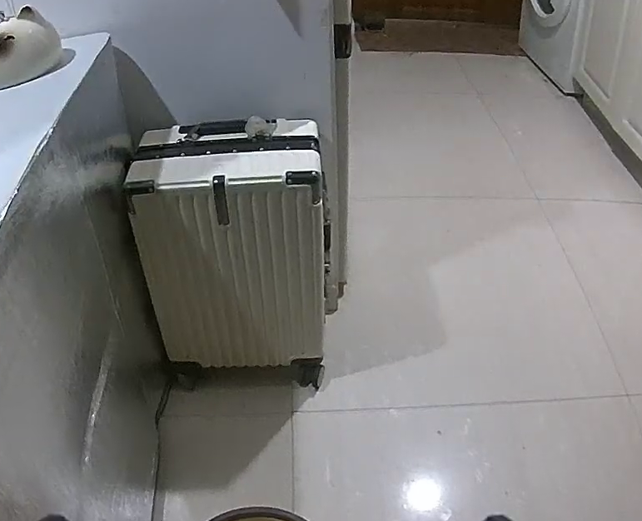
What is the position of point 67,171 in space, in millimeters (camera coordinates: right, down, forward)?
(-348, -135, 811)

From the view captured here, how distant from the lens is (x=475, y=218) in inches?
72.20

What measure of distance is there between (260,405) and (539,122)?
1675mm

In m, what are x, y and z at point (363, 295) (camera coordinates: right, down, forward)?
(0.108, 0.087, 1.583)

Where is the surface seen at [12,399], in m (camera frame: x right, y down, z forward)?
(-0.334, 0.142, 0.601)

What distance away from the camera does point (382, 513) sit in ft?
3.662

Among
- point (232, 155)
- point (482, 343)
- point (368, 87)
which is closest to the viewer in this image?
point (232, 155)

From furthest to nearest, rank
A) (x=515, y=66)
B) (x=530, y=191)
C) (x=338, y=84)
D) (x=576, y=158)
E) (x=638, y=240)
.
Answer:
(x=515, y=66) > (x=576, y=158) > (x=530, y=191) > (x=638, y=240) > (x=338, y=84)

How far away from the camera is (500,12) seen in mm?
3056

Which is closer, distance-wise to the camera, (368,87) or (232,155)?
(232,155)

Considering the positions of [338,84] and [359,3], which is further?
[359,3]

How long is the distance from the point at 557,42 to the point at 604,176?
0.820 m

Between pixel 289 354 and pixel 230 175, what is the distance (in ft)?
1.463

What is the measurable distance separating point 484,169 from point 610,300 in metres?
0.672

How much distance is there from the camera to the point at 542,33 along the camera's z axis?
2.645 m

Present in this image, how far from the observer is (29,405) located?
0.638 meters

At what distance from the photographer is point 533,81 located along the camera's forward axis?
266.3 centimetres

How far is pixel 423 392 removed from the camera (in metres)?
1.340

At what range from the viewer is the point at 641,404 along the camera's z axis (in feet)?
4.254

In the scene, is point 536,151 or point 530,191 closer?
point 530,191

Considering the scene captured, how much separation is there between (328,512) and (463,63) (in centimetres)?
229.4

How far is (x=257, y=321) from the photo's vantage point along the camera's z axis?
1.239 m

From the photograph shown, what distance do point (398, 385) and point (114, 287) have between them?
0.667 m
